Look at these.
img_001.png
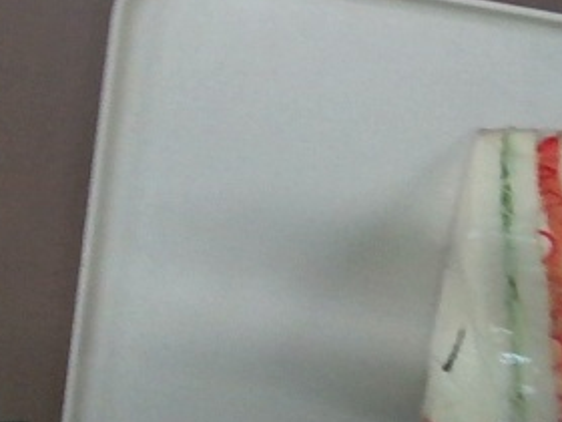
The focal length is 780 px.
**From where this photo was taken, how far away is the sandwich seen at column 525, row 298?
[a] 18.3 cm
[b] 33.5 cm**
[b]

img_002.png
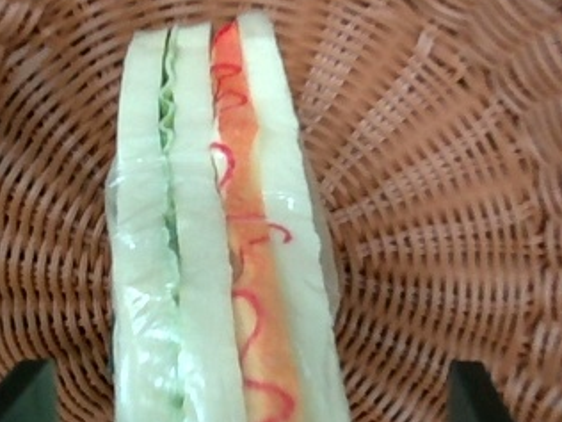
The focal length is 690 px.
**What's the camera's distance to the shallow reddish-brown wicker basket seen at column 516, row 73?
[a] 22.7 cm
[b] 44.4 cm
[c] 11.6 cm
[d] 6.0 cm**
[a]

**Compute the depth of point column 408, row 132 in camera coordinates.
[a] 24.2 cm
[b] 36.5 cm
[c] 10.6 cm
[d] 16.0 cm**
[a]

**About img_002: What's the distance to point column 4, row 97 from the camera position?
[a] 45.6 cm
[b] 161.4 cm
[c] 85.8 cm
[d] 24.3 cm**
[d]

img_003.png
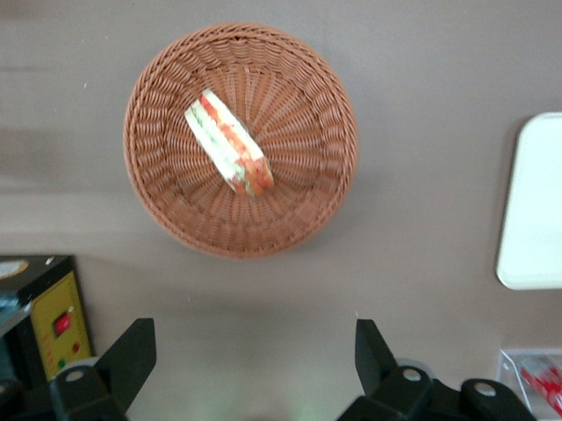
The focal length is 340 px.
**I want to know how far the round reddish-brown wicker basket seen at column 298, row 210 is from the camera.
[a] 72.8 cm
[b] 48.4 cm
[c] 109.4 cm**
[b]

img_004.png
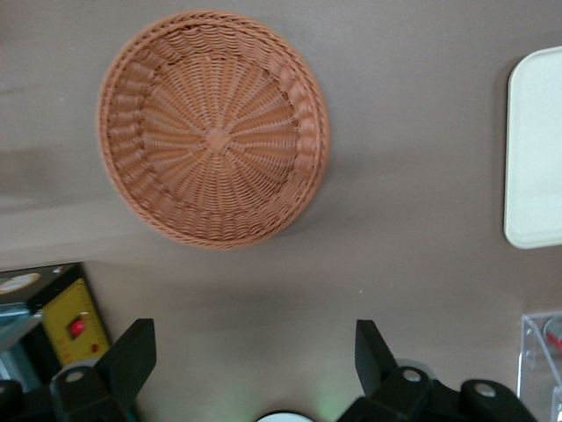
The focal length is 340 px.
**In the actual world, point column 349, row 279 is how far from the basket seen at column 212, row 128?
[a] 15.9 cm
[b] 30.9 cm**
[b]

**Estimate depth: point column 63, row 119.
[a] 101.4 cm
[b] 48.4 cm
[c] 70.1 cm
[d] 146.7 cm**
[b]

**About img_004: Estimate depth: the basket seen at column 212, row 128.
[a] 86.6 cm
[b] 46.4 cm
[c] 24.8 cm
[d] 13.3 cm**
[b]

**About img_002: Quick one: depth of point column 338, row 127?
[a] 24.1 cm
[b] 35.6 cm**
[a]

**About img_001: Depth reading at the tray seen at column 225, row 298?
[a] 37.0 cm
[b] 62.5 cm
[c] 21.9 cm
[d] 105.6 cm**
[a]

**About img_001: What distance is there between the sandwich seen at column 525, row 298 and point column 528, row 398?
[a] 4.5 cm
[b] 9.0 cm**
[a]

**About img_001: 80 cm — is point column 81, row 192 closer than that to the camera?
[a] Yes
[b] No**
[a]

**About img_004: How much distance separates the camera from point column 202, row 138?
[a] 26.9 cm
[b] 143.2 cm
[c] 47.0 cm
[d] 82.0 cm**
[c]

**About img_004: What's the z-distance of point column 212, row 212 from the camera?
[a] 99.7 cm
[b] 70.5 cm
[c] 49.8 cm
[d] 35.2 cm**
[c]

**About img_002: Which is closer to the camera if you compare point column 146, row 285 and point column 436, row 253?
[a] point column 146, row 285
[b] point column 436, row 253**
[a]

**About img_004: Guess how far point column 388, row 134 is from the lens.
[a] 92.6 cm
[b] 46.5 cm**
[b]

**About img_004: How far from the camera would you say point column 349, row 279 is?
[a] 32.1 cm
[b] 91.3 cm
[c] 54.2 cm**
[c]

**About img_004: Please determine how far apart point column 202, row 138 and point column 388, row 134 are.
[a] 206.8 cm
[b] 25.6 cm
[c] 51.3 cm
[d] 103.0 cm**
[b]

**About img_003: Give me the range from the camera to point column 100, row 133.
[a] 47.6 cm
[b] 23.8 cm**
[a]

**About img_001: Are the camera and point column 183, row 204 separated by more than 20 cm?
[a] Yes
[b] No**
[a]

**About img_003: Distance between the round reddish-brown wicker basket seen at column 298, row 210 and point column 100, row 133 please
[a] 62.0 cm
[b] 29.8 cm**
[b]

